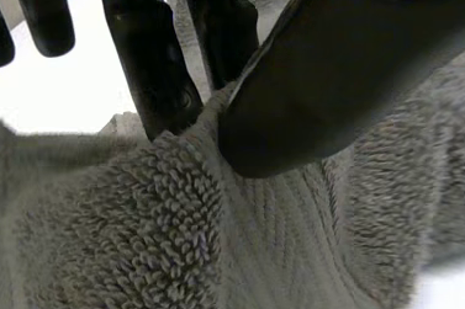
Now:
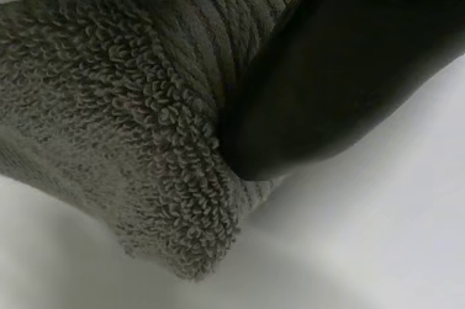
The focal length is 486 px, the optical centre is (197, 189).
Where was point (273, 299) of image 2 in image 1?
out of view
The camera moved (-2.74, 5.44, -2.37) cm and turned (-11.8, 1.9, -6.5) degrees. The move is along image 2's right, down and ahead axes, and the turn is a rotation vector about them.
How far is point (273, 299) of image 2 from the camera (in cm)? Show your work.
Match in image 1: out of view, so can't triangulate
Estimated depth ≈ 22.1 cm
